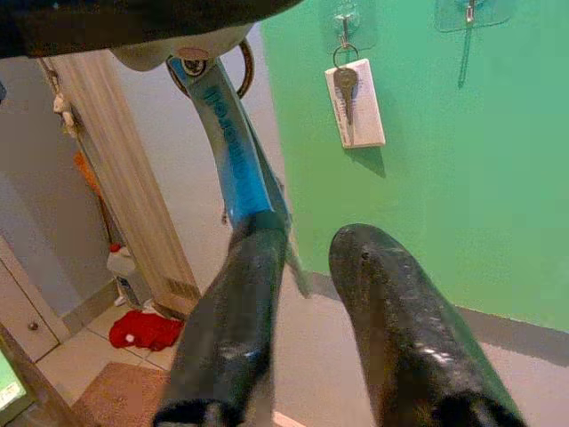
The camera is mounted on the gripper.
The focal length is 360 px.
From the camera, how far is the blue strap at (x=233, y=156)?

140 millimetres

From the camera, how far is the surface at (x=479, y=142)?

306 millimetres

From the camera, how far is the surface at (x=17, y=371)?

472 millimetres

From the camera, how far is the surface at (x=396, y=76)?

315 millimetres

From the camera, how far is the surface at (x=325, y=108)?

363 millimetres

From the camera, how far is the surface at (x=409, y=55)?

303 millimetres

